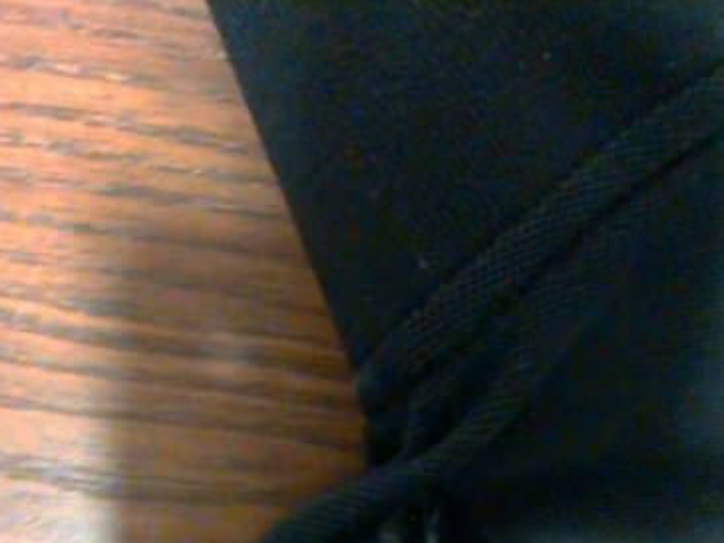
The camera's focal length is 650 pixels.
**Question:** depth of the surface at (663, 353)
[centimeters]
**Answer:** 9.7 centimeters.

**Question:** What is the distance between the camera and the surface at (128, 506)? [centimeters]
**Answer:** 9.6 centimeters.

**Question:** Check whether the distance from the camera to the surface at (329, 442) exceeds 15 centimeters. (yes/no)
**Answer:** No.

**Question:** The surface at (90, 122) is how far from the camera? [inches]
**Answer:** 3.8 inches.

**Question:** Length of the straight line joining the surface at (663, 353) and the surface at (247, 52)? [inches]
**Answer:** 3.1 inches.

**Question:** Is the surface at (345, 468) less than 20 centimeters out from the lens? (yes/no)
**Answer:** Yes.

